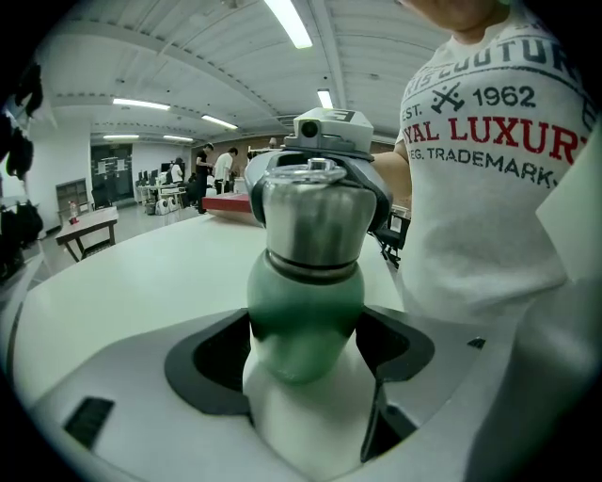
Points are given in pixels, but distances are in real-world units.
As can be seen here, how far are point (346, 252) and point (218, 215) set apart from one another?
492 mm

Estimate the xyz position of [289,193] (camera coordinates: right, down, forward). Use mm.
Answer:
(-6, -21, 63)

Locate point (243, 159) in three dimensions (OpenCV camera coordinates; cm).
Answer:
(-200.7, -269.5, 421.3)

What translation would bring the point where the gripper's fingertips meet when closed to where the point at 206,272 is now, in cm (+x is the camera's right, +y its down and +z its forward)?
(-16.2, -0.1, 8.9)

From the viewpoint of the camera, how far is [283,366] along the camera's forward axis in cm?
9.1

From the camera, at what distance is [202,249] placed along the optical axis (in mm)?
258

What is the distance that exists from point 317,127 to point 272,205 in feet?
0.387

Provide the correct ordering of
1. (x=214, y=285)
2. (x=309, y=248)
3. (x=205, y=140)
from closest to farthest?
(x=309, y=248) → (x=214, y=285) → (x=205, y=140)

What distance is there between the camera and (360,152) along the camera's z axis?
0.133 meters

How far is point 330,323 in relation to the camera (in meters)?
0.077

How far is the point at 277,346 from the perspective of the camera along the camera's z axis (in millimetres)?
86

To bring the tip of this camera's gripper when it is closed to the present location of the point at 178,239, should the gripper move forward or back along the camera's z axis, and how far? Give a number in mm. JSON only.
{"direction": "forward", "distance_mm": 165}

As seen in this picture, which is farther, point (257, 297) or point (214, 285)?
point (214, 285)

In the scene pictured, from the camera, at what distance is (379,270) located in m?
0.265

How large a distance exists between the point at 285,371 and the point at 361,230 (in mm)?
125

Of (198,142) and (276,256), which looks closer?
(276,256)

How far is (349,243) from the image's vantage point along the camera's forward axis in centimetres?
7.1

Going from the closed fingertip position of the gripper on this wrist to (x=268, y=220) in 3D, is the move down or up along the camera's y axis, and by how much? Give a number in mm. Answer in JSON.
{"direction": "up", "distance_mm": 63}

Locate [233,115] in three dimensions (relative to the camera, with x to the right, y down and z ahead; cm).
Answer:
(-197.3, -355.4, 304.7)

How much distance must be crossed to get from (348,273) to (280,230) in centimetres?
4.5

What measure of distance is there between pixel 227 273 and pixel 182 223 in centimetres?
31.2

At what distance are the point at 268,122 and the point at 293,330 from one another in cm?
510.4

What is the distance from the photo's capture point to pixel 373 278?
24.0 cm

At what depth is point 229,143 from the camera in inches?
164.73

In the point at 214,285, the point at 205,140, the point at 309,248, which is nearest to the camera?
the point at 309,248

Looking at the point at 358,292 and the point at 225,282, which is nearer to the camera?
the point at 358,292

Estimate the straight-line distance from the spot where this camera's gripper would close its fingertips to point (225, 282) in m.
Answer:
0.143
